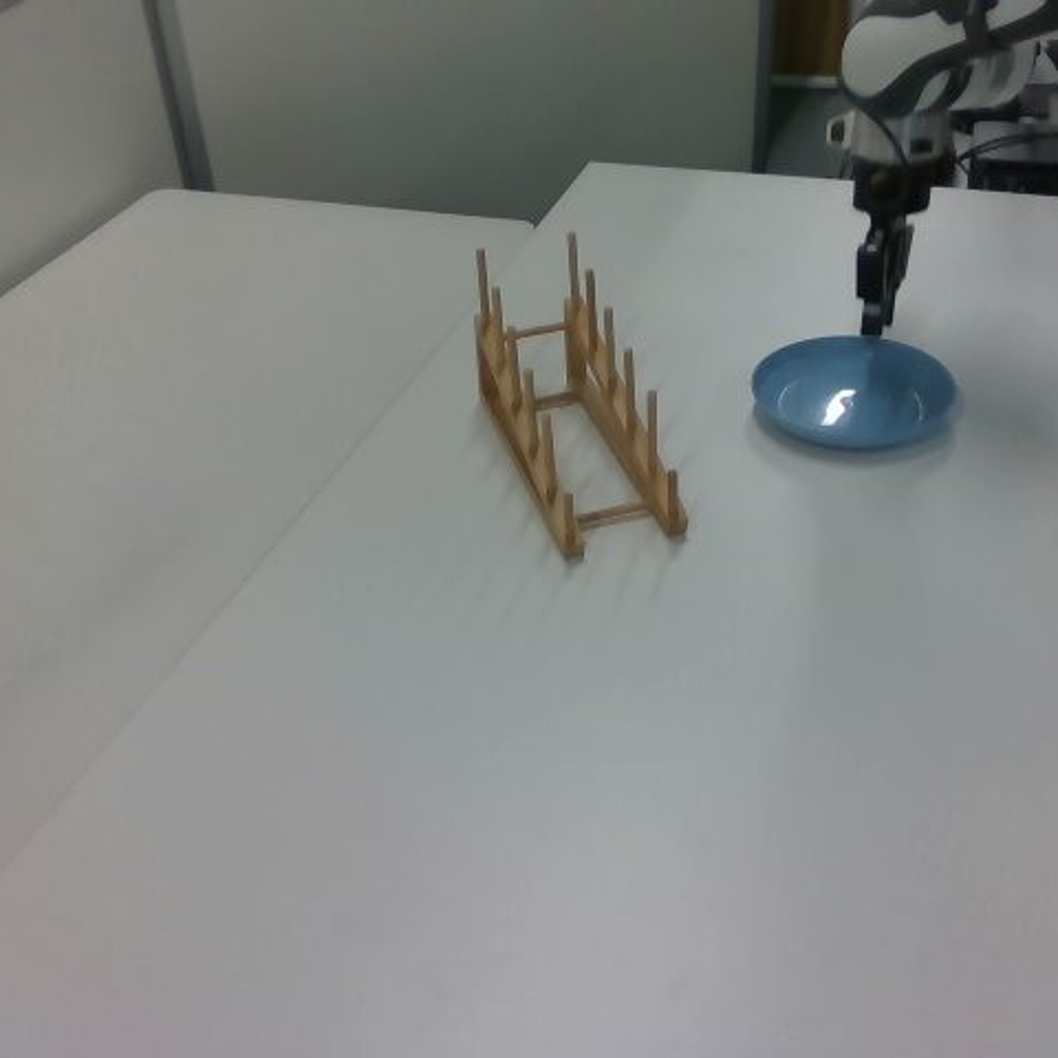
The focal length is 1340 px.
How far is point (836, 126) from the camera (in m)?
1.380
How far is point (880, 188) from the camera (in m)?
1.326
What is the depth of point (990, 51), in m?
1.085
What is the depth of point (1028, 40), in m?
1.065
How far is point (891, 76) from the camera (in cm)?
115.8
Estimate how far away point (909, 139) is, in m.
1.294
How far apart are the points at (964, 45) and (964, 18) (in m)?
0.020
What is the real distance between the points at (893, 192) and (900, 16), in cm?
21.1
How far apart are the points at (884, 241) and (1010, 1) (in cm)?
31.1
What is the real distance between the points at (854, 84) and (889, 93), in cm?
3.7
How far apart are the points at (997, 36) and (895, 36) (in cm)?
9.8
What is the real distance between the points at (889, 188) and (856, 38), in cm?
18.5
